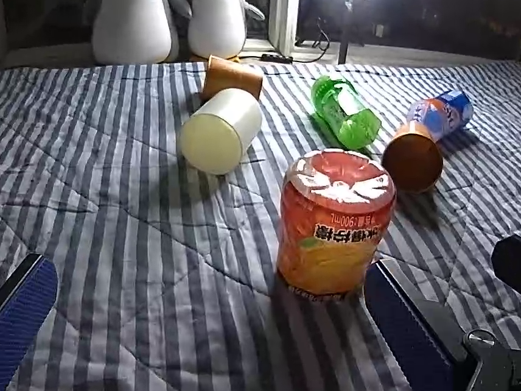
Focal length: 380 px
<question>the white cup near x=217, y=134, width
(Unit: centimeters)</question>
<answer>6.7cm or so.</answer>
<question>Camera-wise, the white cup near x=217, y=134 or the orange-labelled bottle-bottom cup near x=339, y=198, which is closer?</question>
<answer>That's the orange-labelled bottle-bottom cup.</answer>
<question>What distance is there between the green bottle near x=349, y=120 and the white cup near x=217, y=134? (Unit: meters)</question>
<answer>Looks like 0.176m.</answer>
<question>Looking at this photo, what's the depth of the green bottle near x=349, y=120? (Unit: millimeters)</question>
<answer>About 449mm from the camera.</answer>
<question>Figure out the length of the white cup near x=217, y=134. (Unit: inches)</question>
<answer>Approximately 4.4in.</answer>
